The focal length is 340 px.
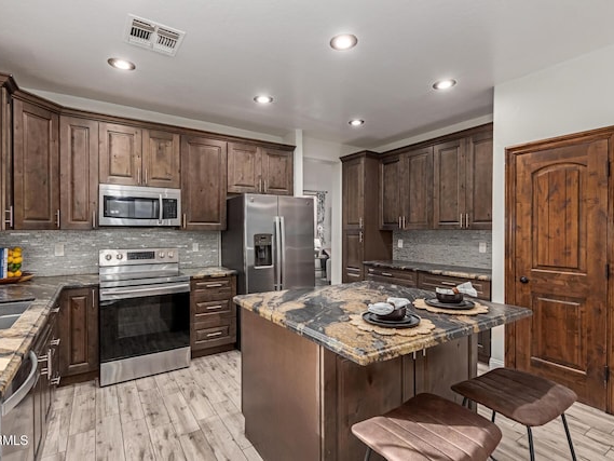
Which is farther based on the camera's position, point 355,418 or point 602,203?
point 602,203

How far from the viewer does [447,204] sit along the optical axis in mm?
4048

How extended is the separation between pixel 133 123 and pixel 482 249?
4099 millimetres

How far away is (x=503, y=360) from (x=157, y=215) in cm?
363

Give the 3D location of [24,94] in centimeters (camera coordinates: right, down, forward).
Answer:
(-226, -109, 262)

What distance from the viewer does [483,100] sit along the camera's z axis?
3.52 metres

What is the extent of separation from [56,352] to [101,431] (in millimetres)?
748

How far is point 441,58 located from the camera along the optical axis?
2.65 metres

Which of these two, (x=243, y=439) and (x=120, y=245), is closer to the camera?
(x=243, y=439)

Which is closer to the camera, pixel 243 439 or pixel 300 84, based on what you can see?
pixel 243 439

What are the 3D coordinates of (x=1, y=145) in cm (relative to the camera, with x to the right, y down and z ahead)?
(-216, -60, 232)

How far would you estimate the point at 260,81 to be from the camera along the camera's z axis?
9.88ft

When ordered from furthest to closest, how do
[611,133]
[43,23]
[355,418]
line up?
[611,133]
[43,23]
[355,418]

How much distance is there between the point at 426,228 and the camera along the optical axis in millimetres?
4284

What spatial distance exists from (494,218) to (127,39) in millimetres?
3366

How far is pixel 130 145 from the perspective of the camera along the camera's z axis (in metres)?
3.37

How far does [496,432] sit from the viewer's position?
1301 mm

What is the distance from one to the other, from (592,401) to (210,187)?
12.8ft

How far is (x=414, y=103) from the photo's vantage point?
357 centimetres

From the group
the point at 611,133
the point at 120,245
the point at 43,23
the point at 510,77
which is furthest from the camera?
the point at 120,245

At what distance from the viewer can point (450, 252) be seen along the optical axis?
4.39 meters

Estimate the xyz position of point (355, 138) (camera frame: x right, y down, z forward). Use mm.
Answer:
(709, -1348, 4974)

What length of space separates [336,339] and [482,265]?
334cm
